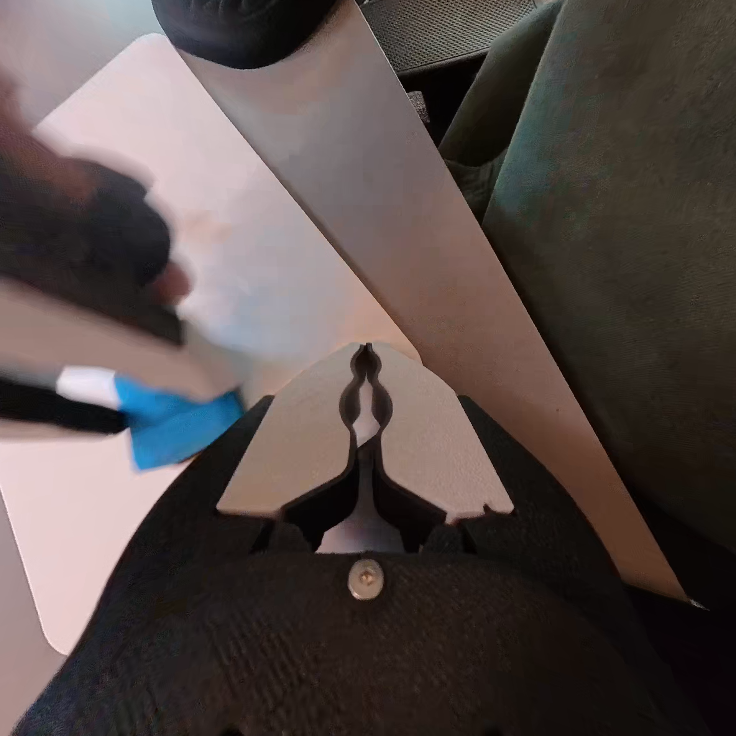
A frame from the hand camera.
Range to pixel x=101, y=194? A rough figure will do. approx. 3 inches
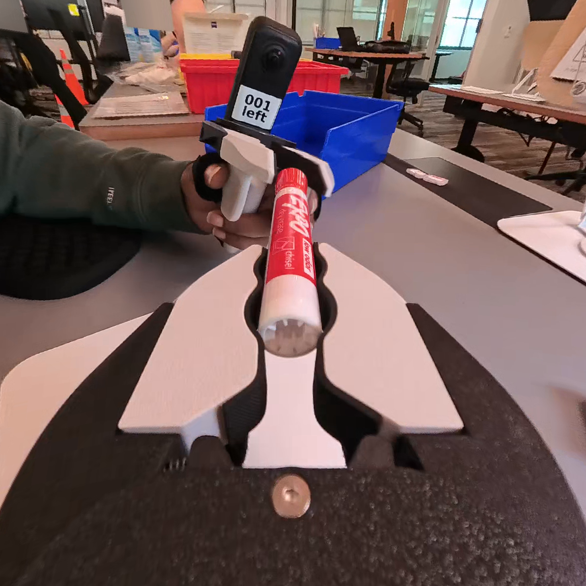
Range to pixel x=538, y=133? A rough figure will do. approx. 60 inches
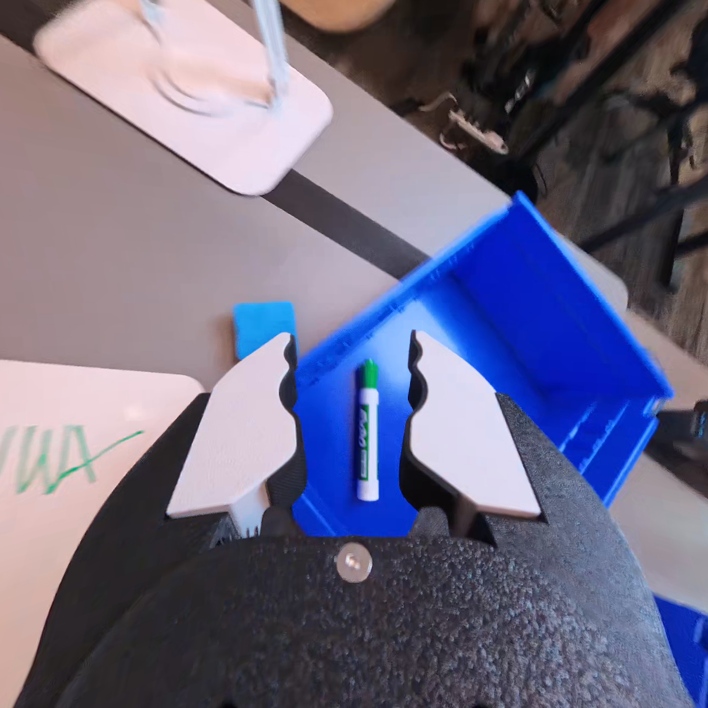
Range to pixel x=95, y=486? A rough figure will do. approx. 9 inches
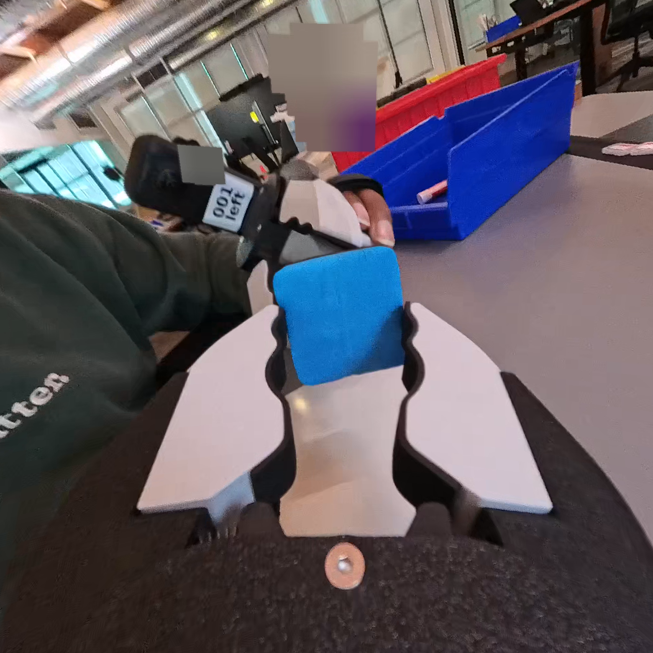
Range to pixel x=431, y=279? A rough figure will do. approx. 14 inches
